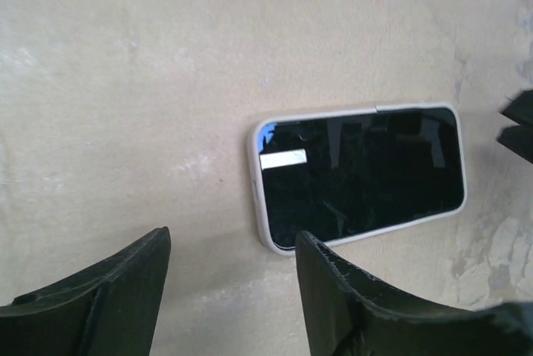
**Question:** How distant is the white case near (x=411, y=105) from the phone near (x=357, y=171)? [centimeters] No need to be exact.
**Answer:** 6 centimeters

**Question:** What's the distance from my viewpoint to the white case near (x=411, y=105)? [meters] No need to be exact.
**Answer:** 0.21 meters

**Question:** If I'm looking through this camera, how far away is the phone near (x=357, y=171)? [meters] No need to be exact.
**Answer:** 0.19 meters

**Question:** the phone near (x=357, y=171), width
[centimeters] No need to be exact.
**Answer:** 8 centimeters

